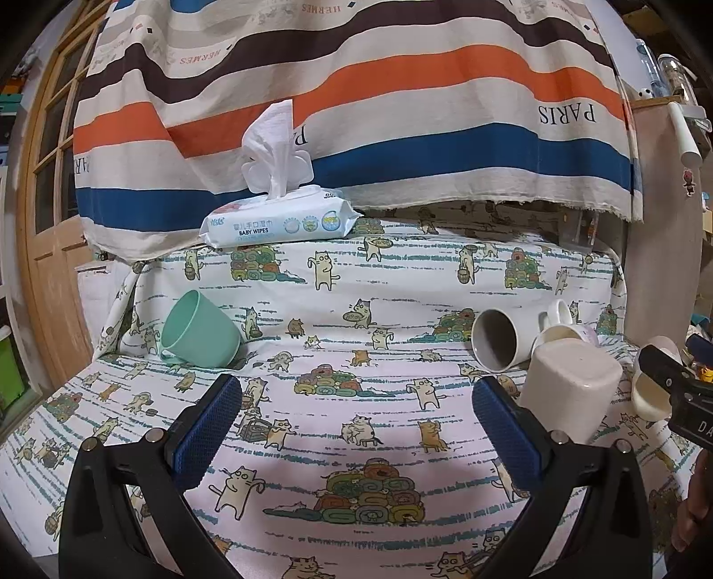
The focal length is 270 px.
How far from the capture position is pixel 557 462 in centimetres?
4.9

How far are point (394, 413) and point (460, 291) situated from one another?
0.196 meters

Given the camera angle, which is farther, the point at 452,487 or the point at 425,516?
the point at 452,487

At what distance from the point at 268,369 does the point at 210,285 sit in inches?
6.05

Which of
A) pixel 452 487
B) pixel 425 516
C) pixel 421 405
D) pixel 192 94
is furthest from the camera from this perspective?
pixel 192 94

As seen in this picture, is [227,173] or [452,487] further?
[227,173]

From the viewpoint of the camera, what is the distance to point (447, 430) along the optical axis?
0.220 metres

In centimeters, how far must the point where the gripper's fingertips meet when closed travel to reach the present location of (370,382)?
18.1

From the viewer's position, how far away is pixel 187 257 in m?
0.346

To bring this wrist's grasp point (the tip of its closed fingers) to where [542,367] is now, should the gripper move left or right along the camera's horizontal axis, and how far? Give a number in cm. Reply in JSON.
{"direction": "right", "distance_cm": 12.0}

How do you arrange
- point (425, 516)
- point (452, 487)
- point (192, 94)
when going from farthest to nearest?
point (192, 94) > point (452, 487) > point (425, 516)

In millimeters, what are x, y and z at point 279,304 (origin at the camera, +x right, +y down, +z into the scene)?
(-103, 10, 363)

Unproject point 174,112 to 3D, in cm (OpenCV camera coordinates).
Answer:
(-29.2, -30.1, 29.4)

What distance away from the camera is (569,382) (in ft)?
0.385

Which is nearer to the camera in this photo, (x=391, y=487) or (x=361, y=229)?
(x=391, y=487)

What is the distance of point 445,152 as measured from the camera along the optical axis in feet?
1.133

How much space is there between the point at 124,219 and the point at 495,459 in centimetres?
54.4

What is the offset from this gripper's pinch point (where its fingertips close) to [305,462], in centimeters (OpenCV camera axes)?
(-3.9, 9.7, 5.8)

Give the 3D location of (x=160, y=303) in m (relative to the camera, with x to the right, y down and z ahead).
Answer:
(-0.313, 0.010, 0.360)

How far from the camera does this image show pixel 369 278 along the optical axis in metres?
0.352

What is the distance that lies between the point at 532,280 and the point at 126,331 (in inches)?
25.86

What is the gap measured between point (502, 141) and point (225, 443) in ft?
1.531

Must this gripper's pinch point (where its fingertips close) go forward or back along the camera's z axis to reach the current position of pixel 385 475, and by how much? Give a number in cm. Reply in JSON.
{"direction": "forward", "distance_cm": 4.6}

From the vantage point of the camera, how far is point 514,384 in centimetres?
27.3

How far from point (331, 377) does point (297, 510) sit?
0.572ft

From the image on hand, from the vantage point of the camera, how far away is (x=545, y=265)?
359 mm

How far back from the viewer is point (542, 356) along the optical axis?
14.6 centimetres
